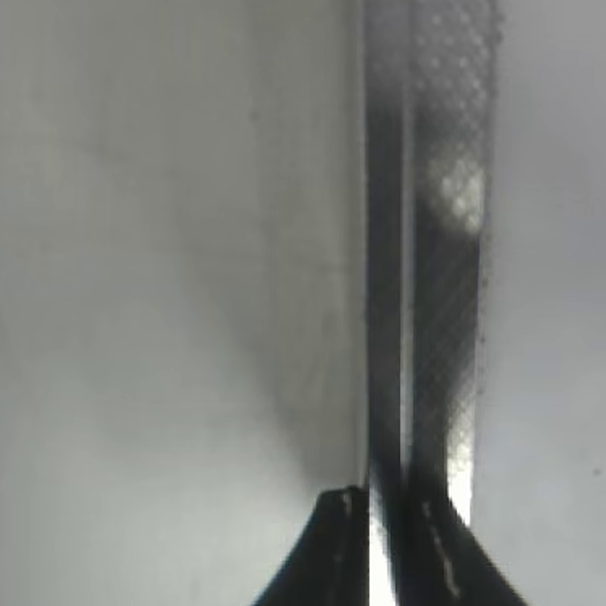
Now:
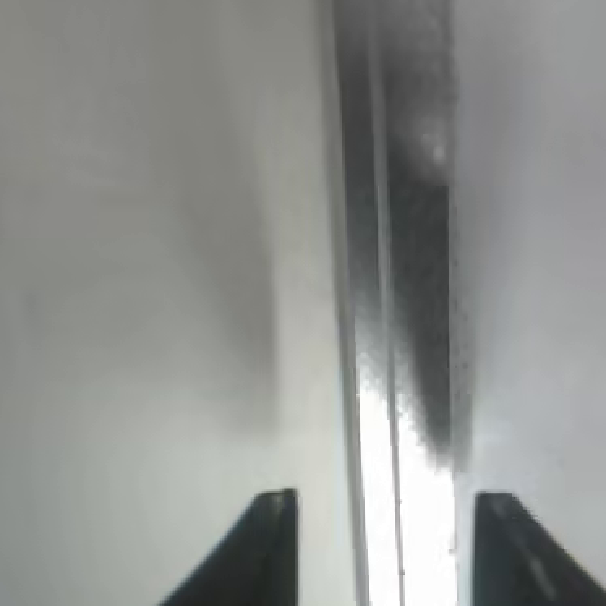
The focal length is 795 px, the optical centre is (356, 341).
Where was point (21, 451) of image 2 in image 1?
out of view
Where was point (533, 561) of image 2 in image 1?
on the gripper
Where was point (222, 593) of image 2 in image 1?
on the gripper
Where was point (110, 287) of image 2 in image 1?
[71, 256]
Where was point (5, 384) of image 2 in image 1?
out of view
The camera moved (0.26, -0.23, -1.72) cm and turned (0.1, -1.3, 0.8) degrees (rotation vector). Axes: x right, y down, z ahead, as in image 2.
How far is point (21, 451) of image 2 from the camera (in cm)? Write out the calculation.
Match in image 1: out of view, so can't triangulate
Depth ≈ 13.8 cm
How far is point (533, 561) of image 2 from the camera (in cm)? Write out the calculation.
Match in image 1: it moves with the camera, so can't triangulate
Depth ≈ 9.3 cm
